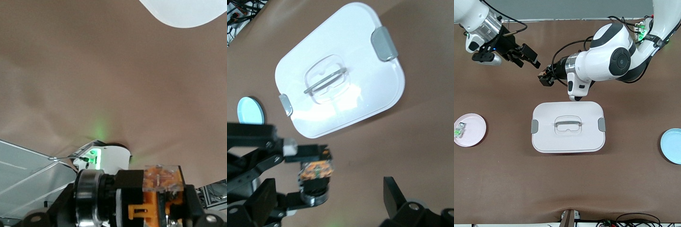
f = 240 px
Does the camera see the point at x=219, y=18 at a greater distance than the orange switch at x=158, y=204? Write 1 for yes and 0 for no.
1
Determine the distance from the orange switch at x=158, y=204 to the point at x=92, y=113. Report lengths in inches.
22.0in.
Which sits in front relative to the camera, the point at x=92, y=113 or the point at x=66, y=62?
The point at x=66, y=62.
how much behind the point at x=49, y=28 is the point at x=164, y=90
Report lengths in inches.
5.7in.
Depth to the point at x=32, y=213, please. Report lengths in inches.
4.7in.
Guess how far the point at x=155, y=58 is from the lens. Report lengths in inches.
20.4in.
